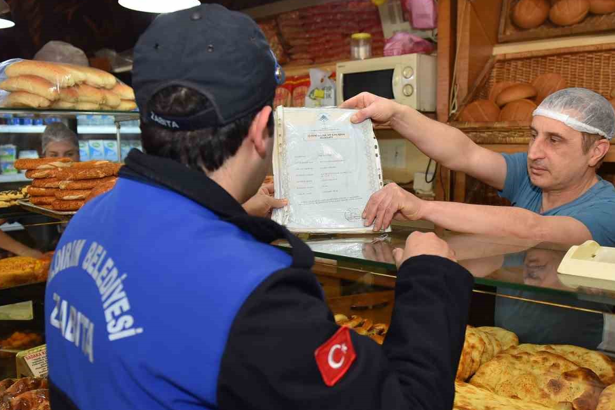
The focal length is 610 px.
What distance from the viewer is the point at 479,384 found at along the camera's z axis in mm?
1313

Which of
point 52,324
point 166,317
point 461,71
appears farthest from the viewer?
point 461,71

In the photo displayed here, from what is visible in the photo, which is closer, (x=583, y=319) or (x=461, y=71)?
(x=583, y=319)

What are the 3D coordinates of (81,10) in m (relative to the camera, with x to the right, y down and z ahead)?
(-2.45, -2.10, 6.77)

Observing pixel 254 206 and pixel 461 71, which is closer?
pixel 254 206

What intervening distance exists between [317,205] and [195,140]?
2.16 feet

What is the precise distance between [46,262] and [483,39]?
8.26 ft

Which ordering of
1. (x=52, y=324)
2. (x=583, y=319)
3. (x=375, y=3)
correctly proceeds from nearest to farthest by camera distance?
1. (x=52, y=324)
2. (x=583, y=319)
3. (x=375, y=3)

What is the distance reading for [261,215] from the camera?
5.11 ft

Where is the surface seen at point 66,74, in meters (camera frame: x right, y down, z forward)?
(-0.85, -0.46, 2.19)

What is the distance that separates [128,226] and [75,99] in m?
1.54

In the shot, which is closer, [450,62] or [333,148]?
[333,148]

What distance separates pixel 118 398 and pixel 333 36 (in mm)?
3908

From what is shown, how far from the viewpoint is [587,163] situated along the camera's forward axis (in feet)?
7.18

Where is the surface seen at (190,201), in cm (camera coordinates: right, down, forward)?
(-17, 0, 87)

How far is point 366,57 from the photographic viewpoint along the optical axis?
398 centimetres

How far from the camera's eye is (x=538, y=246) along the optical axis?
4.51ft

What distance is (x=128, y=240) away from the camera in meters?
0.84

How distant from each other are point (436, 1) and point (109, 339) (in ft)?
11.0

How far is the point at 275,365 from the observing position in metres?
0.73

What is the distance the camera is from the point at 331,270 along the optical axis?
1639mm

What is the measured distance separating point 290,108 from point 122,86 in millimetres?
1131

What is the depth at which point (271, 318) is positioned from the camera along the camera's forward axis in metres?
0.74
